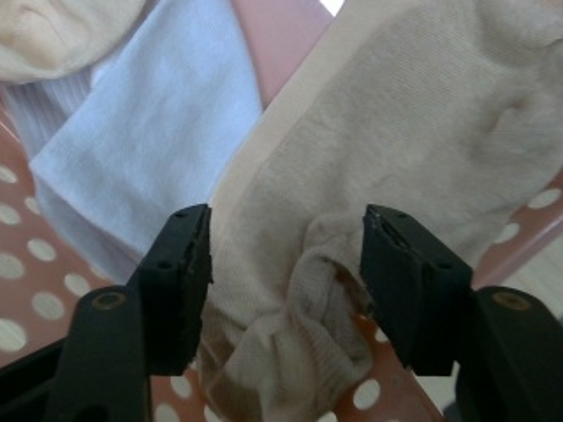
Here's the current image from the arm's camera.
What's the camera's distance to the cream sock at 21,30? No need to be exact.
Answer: 12 cm
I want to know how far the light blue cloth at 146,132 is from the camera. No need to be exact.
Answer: 12 cm
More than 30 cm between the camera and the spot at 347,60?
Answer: no
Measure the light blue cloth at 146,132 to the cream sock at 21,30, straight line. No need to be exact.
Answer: 5 cm
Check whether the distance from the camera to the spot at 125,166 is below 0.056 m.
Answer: no
